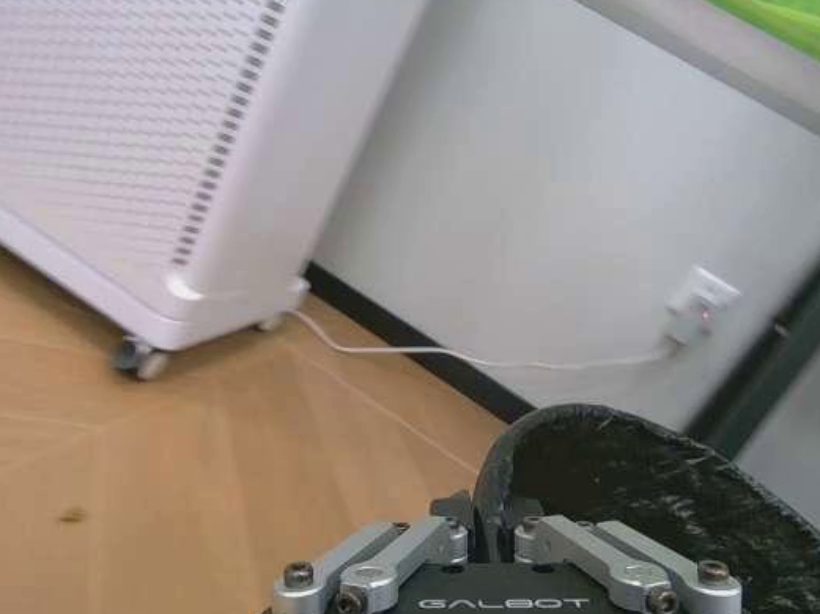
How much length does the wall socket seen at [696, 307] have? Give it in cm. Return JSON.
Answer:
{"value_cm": 12.6}
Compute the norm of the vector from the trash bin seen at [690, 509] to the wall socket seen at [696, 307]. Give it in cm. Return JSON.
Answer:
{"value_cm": 81.1}
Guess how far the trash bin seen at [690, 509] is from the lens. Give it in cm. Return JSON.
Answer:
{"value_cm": 30.6}
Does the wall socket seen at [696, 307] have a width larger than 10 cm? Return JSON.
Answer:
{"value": false}
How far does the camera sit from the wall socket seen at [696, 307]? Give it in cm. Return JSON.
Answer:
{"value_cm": 104.2}
